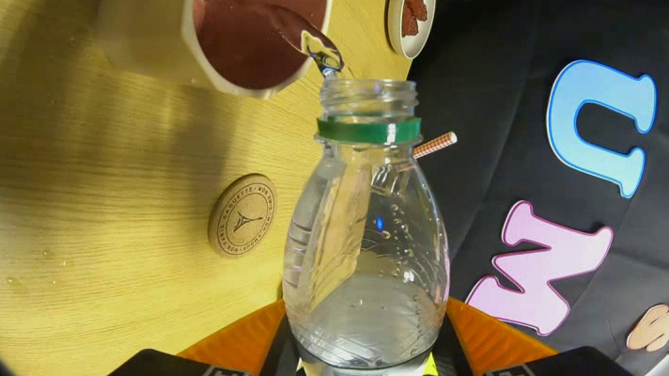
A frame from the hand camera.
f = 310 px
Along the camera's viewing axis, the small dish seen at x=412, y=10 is 455 millimetres out.
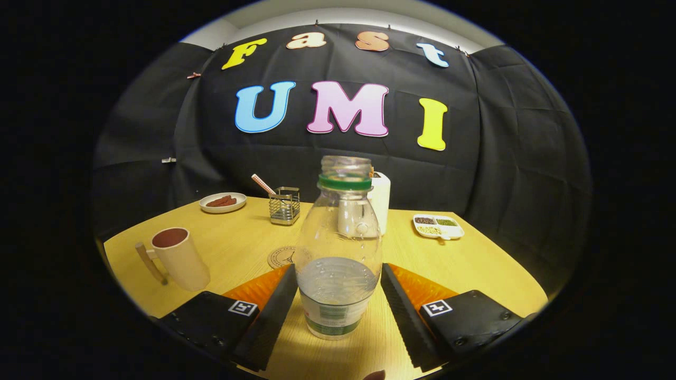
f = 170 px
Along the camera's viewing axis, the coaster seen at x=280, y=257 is 295 millimetres out.
